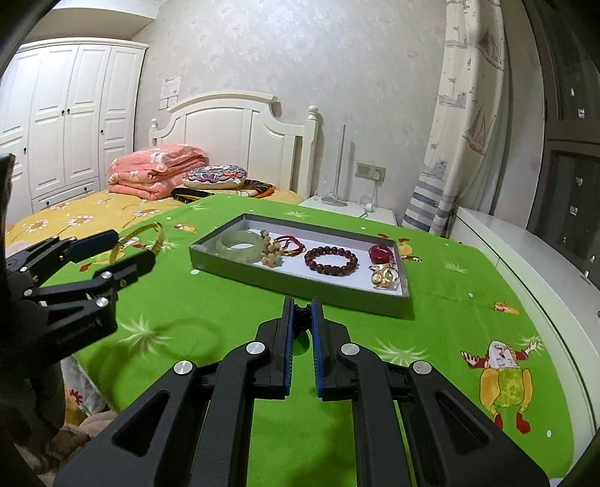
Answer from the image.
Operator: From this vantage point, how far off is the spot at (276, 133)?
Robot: Somewhere near 51.3 in.
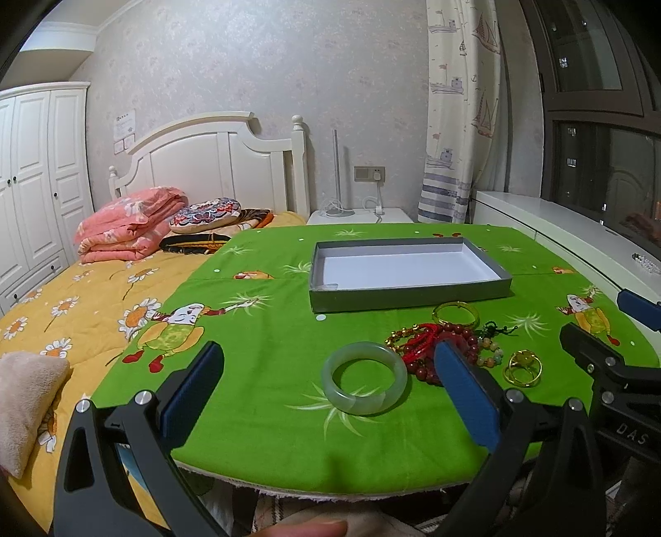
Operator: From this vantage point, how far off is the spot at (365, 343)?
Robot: Somewhere near 9.5 in.
